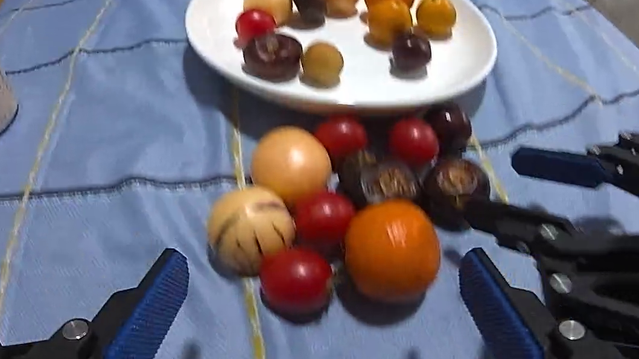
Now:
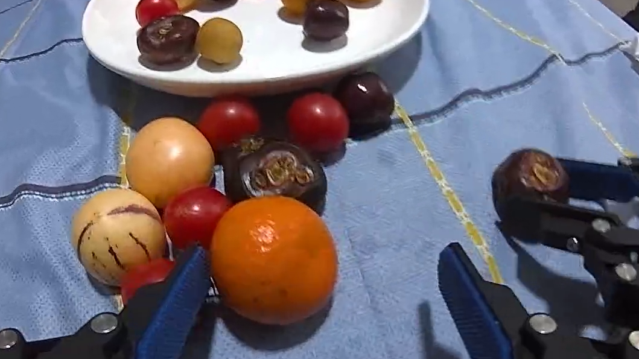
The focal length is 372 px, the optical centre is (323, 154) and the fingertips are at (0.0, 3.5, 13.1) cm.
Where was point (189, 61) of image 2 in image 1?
[292, 77]
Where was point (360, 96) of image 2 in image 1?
[447, 125]
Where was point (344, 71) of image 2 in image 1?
[434, 102]
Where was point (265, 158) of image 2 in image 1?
[379, 171]
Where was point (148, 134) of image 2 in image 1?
[274, 140]
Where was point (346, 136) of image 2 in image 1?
[436, 156]
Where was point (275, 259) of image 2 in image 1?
[406, 249]
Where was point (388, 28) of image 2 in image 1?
[465, 65]
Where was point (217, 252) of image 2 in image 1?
[352, 244]
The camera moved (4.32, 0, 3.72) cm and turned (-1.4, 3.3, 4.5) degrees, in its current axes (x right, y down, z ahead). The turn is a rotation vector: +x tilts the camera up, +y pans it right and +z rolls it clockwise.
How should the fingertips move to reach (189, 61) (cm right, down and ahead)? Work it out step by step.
Same point in image 1: (292, 77)
Lens distortion: too large to triangulate
Depth ≈ 22.1 cm
Right of the camera ≈ -8.5 cm
Down from the camera ≈ -5.9 cm
From the fingertips = (right, down, depth) - fingertips = (-8.5, -5.9, 22.1) - (0.0, 3.5, 13.1) = (-8.5, -9.4, 9.0) cm
Between the fingers? no
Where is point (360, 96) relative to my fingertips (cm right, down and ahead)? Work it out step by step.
Same point in image 1: (447, 125)
Lens distortion: too large to triangulate
Depth ≈ 18.8 cm
Right of the camera = (x - centre x) * depth / focal length = (360 - 323) * 18.8 / 372 = 1.9 cm
Down from the camera = (y - centre y) * depth / focal length = (96 - 154) * 18.8 / 372 = -2.9 cm
From the fingertips = (right, down, depth) - fingertips = (1.9, -2.9, 18.8) - (0.0, 3.5, 13.1) = (1.9, -6.4, 5.7) cm
Between the fingers? no
